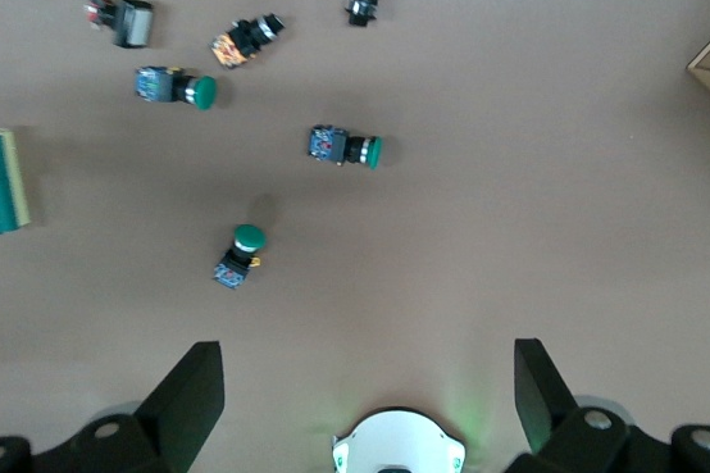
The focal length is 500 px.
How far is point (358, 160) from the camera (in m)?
0.560
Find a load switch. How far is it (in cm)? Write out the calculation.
Location: (4, 185)
Opposite edges: (9, 131), (9, 231)
Size in pixels = 231 - 131 = 100 px
Real size ≈ 12.1 cm
Distance = focal length * real size / size in pixels = 500 * 12.1 / 100 = 60.5 cm
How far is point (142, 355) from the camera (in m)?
0.682
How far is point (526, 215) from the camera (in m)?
0.600
